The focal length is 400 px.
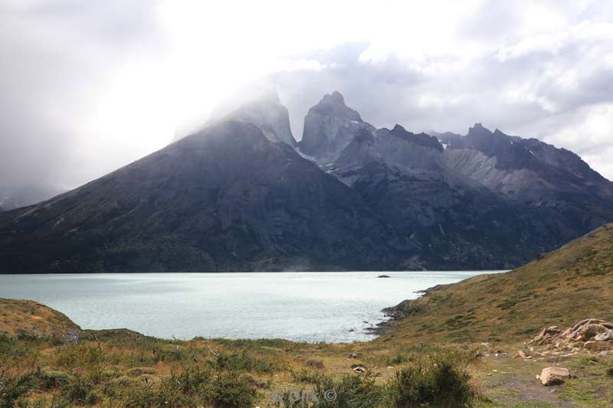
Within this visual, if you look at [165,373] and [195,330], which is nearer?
[165,373]

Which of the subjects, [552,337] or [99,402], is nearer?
[99,402]

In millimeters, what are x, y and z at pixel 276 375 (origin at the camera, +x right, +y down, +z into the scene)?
(-1556, 9051, 21141)

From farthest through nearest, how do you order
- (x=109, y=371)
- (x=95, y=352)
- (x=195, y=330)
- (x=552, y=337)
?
(x=195, y=330), (x=552, y=337), (x=95, y=352), (x=109, y=371)

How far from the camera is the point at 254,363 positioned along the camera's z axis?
74.8 feet

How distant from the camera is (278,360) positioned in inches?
1053

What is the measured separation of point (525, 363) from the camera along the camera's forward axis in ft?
73.4

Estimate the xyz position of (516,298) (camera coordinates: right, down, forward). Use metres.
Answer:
(27.58, 12.50, 52.75)

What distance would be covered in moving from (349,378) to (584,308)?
35443 millimetres

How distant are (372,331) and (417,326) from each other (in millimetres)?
8084

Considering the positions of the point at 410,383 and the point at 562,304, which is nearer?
the point at 410,383

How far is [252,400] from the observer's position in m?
14.2

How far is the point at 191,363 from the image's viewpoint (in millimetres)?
22391

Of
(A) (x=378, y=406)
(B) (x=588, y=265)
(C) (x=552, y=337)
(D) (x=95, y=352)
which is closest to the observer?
(A) (x=378, y=406)

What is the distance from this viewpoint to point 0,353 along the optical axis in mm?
21594

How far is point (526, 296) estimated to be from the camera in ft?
170

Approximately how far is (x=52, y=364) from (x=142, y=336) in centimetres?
2782

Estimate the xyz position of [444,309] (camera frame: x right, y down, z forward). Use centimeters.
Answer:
(2202, 1693, 6419)

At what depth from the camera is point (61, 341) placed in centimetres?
2955

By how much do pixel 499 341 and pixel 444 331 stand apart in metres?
12.9

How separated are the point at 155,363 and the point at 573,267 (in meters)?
55.5

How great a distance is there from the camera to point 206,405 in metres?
13.8

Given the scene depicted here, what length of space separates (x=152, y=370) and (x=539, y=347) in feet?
81.7
